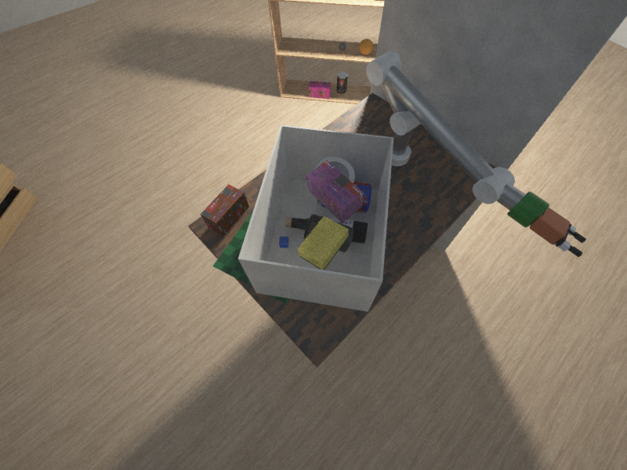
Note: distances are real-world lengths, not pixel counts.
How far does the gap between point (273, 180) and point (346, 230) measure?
0.824 ft

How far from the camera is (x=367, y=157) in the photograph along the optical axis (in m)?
0.899

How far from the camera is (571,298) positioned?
1454 mm

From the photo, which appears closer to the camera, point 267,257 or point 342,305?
point 342,305

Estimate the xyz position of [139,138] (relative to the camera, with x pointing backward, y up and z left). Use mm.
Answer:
(-1991, 601, 1078)

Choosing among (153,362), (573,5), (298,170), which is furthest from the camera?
(153,362)

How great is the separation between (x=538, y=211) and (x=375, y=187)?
43.0cm

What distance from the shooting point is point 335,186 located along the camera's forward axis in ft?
2.470

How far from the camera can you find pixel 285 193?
3.336 feet

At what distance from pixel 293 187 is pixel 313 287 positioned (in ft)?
1.313

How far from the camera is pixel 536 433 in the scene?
1.206m

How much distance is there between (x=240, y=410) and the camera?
1.261 metres

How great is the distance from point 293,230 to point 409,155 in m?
0.456

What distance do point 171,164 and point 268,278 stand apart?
1.451 metres

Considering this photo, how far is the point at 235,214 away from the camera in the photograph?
946mm

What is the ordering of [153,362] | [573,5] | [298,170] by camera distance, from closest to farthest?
[573,5] < [298,170] < [153,362]

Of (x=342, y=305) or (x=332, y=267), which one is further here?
(x=332, y=267)

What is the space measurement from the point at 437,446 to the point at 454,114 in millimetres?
1189

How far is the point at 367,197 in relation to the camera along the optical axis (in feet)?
2.964

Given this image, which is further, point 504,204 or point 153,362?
point 153,362

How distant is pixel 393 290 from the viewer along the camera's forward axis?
148.7 centimetres

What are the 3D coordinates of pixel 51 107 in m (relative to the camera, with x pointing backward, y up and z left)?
(-2.144, 0.852, 1.753)

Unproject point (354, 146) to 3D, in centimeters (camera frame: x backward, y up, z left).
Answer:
(-87.2, 24.2, -11.2)
